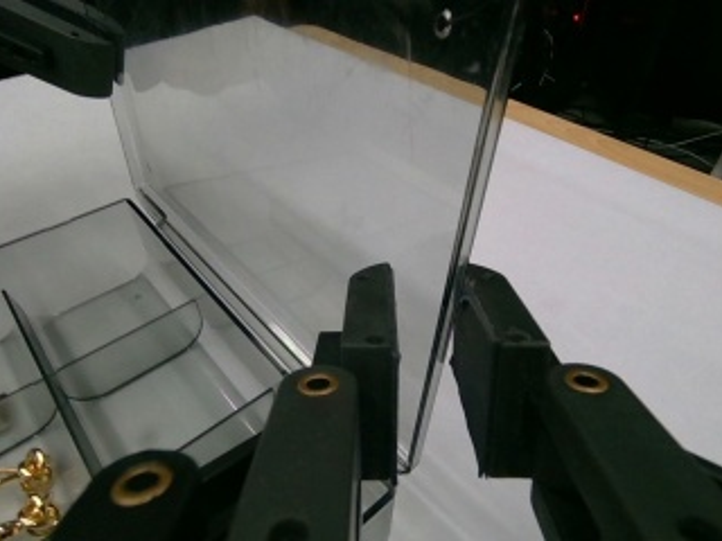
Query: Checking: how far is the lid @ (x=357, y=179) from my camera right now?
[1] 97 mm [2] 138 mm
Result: 1
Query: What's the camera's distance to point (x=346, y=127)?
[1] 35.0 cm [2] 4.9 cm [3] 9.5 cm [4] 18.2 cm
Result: 3
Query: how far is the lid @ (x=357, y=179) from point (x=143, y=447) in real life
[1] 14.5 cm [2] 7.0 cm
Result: 1
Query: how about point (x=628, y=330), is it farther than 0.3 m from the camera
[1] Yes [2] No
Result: 2
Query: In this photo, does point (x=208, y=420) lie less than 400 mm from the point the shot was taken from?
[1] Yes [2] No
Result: 1
